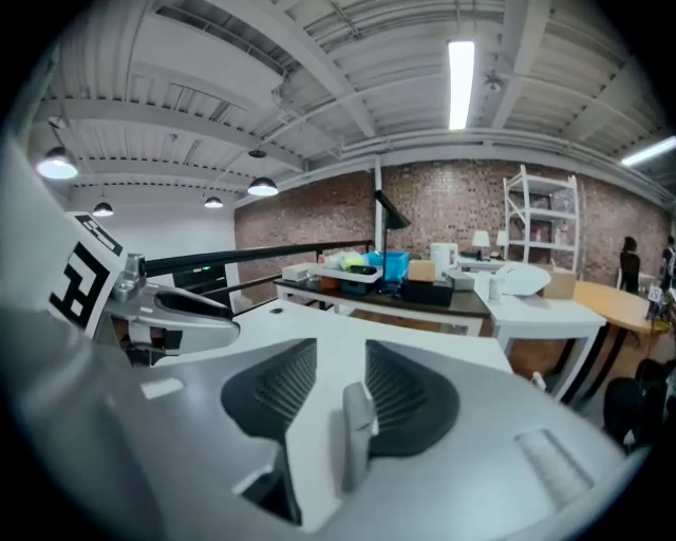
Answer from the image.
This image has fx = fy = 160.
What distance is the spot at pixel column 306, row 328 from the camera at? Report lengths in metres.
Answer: Approximately 0.4 metres
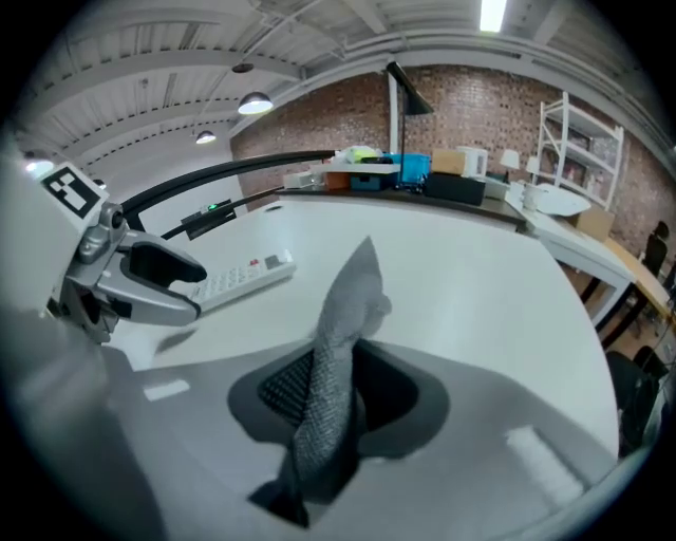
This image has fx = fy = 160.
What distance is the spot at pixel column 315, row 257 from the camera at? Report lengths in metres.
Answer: Approximately 0.2 metres
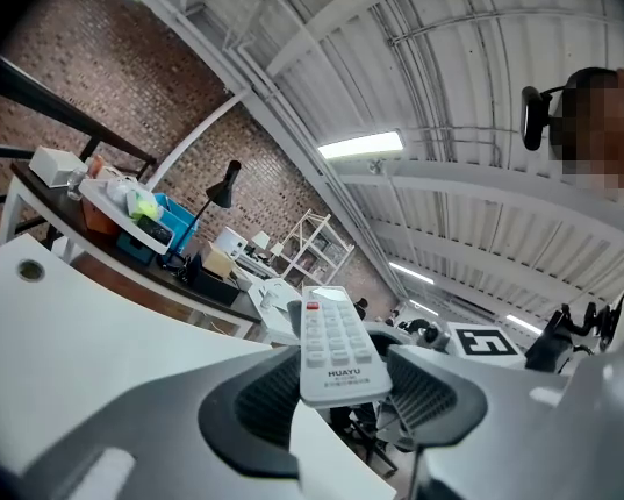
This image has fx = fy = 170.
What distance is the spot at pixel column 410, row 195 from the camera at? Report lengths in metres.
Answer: Approximately 2.4 metres
